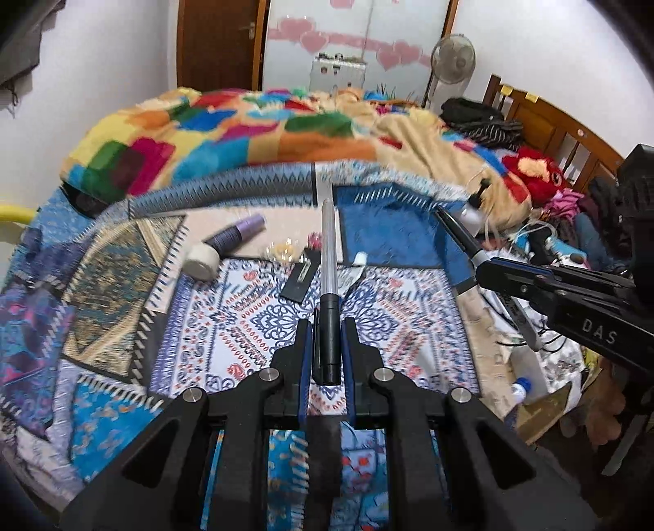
As the crow flies, the colourful blanket at pixel (245, 135) to the patterned bedspread at pixel (229, 326) is 14 inches.
Of the pair the silver pen at pixel (328, 241) and the purple tube at pixel (237, 233), the one farther out is the purple tube.
From the viewpoint of this photo, the colourful blanket at pixel (245, 135) is 16 inches away.
